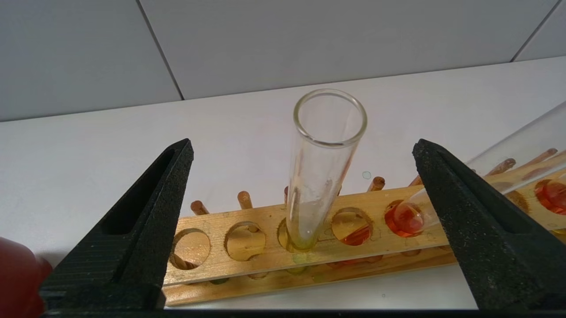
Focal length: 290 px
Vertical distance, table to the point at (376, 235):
90 mm
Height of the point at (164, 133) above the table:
0 mm
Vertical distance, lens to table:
244 mm
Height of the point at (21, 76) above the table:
60 mm
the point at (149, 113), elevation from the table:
0 mm
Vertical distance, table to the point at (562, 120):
171 mm
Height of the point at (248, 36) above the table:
75 mm
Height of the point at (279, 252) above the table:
90 mm
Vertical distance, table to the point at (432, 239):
89 mm
